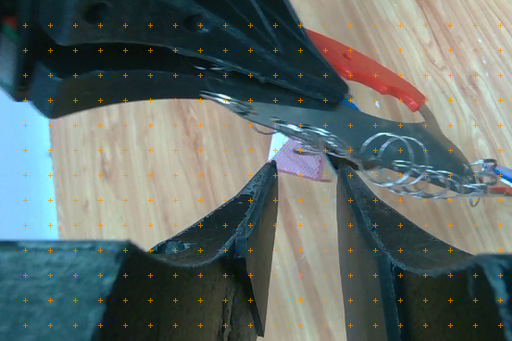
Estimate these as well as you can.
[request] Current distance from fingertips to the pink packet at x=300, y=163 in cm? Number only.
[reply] 21.2
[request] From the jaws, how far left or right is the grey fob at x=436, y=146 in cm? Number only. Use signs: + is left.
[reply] -6.0
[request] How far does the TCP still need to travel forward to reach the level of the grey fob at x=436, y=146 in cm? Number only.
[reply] 2.8
